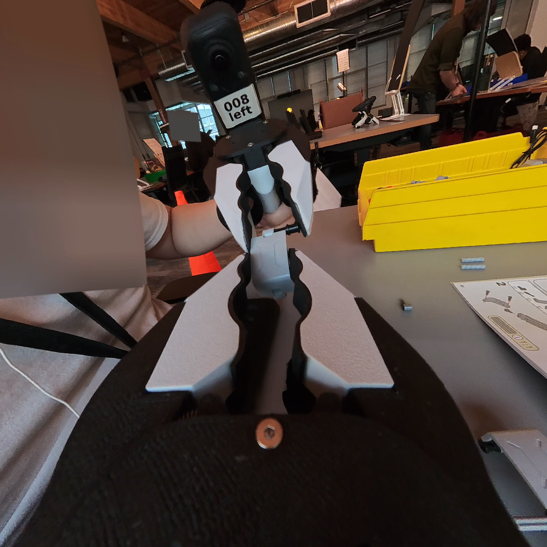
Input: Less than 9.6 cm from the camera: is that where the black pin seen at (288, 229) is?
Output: No.
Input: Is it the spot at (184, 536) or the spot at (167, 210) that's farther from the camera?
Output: I'd go with the spot at (167, 210).
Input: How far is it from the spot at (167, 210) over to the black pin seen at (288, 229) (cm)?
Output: It's about 34.2 cm.
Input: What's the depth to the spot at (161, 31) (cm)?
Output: 497.2 cm, roughly.
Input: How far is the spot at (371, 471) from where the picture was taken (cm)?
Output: Estimated at 4.5 cm.
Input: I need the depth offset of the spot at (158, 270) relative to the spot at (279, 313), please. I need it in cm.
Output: By about 202.4 cm.
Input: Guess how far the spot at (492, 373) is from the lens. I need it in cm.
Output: Roughly 18.0 cm.
